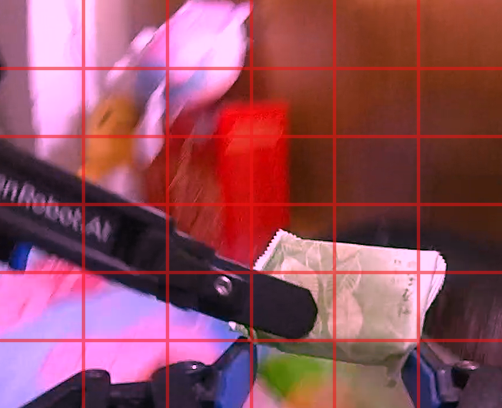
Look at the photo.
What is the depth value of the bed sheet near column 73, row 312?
45.1 cm from the camera.

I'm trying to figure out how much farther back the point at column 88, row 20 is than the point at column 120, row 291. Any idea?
35.5 cm, approximately.

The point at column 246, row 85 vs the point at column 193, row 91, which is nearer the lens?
Closer: the point at column 193, row 91

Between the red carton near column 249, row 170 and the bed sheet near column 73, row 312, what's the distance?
roughly 25.5 cm

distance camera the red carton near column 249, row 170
49.4 cm, roughly.

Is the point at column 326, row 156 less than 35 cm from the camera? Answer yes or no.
No

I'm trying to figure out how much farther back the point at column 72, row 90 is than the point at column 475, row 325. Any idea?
Roughly 62.0 cm farther from the camera.

